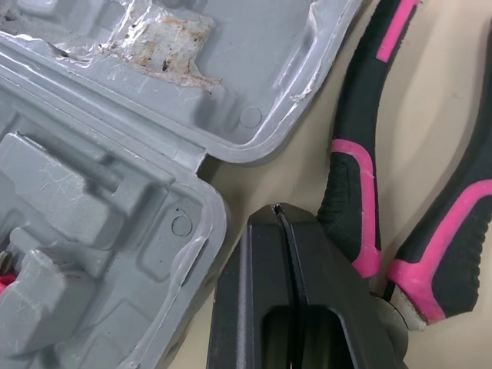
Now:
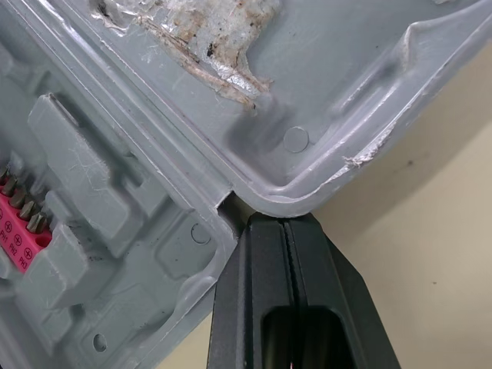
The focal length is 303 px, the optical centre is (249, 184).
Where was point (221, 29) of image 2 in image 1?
[170, 49]
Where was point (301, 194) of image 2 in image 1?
[266, 138]
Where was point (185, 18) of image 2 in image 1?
[139, 49]
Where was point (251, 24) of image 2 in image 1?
[195, 40]
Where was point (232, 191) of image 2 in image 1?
[206, 154]
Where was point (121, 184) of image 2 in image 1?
[97, 192]
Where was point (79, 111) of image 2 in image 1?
[48, 137]
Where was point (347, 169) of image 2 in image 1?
[295, 105]
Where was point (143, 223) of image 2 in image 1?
[123, 223]
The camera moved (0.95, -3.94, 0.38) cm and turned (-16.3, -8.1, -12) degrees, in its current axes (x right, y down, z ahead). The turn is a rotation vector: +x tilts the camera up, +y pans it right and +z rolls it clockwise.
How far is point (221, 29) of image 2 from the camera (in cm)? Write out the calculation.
In image 1: (170, 49)
Lens distortion: small
Without the rotation = (170, 49) rotated by (16.3, 8.1, 12) degrees = (248, -80)
Parallax in y = -80 - 29 = -109 px
Pixels from centre = -80 - 184 = -264 px
Depth = (focal length * move down - pixels from centre * move ahead) / parallax = (303 * (-3.94) - (-264) * 0.38) / (-109) = (-1193.82 - (-100.32)) / (-109) = -1093.5 / (-109) = 10.0 cm
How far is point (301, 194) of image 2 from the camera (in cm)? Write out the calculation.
In image 1: (266, 138)
Lens distortion: small
Without the rotation = (266, 138) rotated by (16.3, 8.1, 12) degrees = (333, 52)
Parallax in y = 52 - 194 = -142 px
Pixels from centre = 52 - 184 = -132 px
Depth = (focal length * move down - pixels from centre * move ahead) / parallax = (303 * (-3.94) - (-132) * 0.38) / (-142) = (-1193.82 - (-50.16)) / (-142) = -1143.66 / (-142) = 8.1 cm
